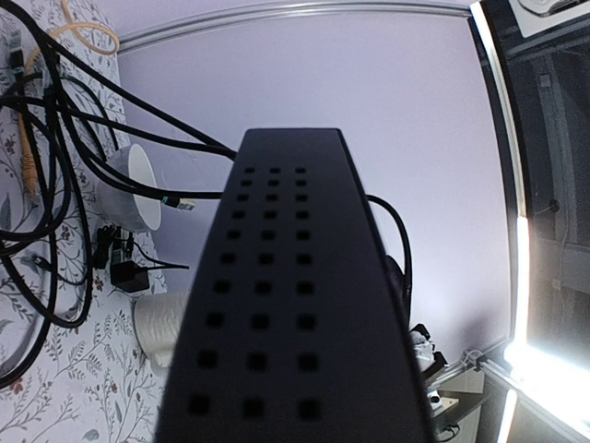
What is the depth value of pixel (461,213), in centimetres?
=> About 76.3 cm.
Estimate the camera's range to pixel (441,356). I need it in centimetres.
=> About 41.4 cm.
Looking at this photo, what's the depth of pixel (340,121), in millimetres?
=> About 672 mm.
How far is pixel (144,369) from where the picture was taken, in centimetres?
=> About 34.9 cm.
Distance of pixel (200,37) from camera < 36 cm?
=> No.
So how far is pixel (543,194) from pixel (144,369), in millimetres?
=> About 2618 mm.
